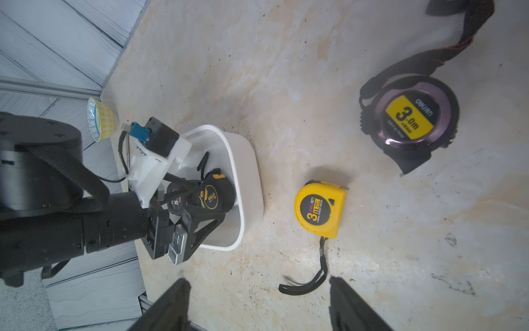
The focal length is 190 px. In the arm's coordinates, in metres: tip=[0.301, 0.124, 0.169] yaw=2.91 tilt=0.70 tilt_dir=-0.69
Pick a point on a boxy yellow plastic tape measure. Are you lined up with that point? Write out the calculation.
Boxy yellow plastic tape measure: pixel (320, 199)
Going straight down, the gripper lands at: (337, 207)
Error right in the picture ≈ -0.019 m
Error up in the picture ≈ 0.006 m
Picture right, in the arm's axes = (cos(yaw), sin(yaw)) = (cos(2.91), sin(2.91)) = (-0.973, 0.230)
Picture up, in the arm's axes = (-sin(yaw), cos(yaw)) = (-0.230, -0.973)
Move = error right · picture right + error up · picture up = -0.019 · (-0.973, 0.230) + 0.006 · (-0.230, -0.973) = (0.017, -0.010) m
Goal = tip + move = (0.301, 0.124) + (0.017, -0.010) = (0.318, 0.114) m
Distance to move = √(0.017² + (-0.010)²) = 0.01972 m
Lined up (within 0.02 m)? 0.01972 < 0.02, so yes
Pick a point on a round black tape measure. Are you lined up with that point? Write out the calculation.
Round black tape measure: pixel (410, 117)
Going straight down, the gripper lands at: (337, 207)
Error right in the picture ≈ 0.052 m
Error up in the picture ≈ 0.083 m
Picture right, in the arm's axes = (cos(yaw), sin(yaw)) = (cos(2.91), sin(2.91)) = (-0.973, 0.230)
Picture up, in the arm's axes = (-sin(yaw), cos(yaw)) = (-0.230, -0.973)
Move = error right · picture right + error up · picture up = 0.052 · (-0.973, 0.230) + 0.083 · (-0.230, -0.973) = (-0.070, -0.069) m
Goal = tip + move = (0.301, 0.124) + (-0.070, -0.069) = (0.231, 0.055) m
Distance to move = √((-0.070)² + (-0.069)²) = 0.098 m
Lined up (within 0.02 m)? 0.098 ≥ 0.02, so no
